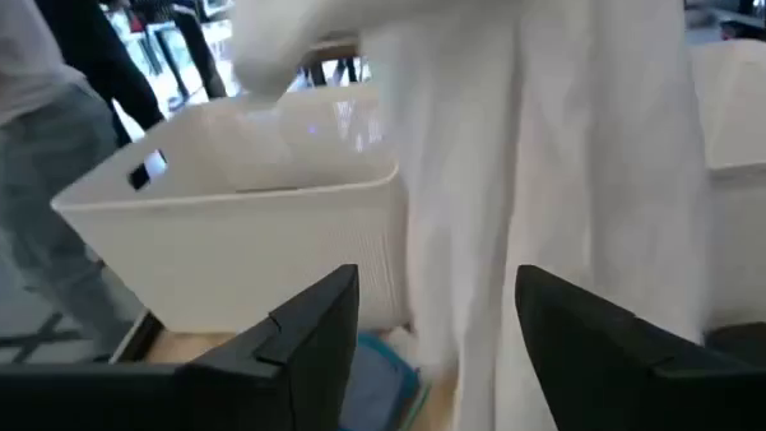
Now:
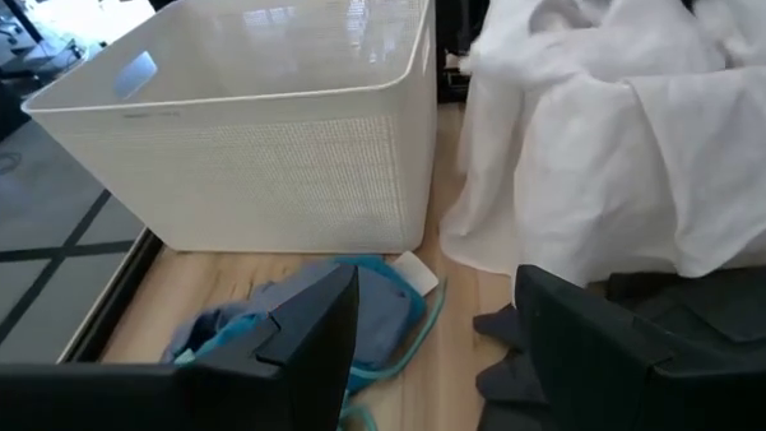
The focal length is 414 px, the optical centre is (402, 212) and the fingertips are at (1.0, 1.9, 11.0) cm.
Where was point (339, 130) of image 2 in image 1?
[337, 224]
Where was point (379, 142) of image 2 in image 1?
[372, 233]
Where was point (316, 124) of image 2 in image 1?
[315, 218]
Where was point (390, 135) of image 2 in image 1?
[382, 227]
